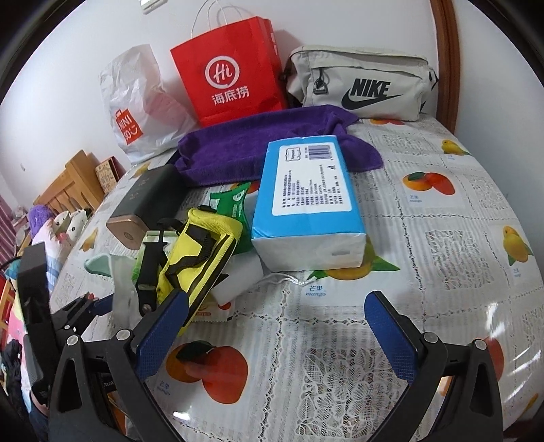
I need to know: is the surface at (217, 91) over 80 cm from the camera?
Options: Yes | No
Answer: No
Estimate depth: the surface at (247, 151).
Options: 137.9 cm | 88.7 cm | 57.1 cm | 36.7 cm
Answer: 36.7 cm
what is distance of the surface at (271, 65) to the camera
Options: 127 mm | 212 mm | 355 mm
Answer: 355 mm
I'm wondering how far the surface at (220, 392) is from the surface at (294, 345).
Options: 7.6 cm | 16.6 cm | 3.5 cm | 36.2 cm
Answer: 7.6 cm
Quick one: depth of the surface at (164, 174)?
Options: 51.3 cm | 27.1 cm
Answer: 27.1 cm
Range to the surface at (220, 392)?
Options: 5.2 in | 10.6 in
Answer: 5.2 in
